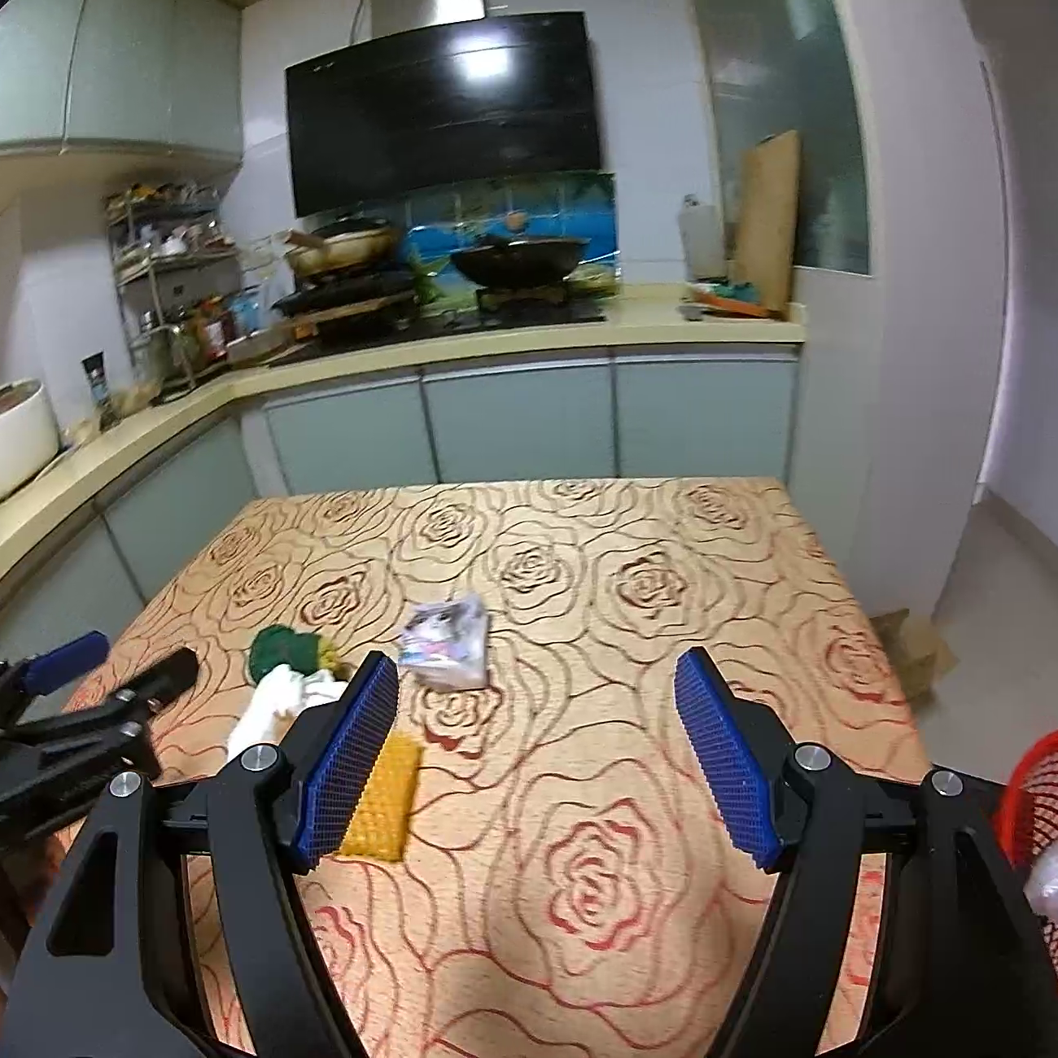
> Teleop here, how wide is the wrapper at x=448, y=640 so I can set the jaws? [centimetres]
Around 5.8cm.
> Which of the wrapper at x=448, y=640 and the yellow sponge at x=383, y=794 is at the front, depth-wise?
The yellow sponge.
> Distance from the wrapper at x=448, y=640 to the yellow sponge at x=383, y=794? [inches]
Around 4.3in.
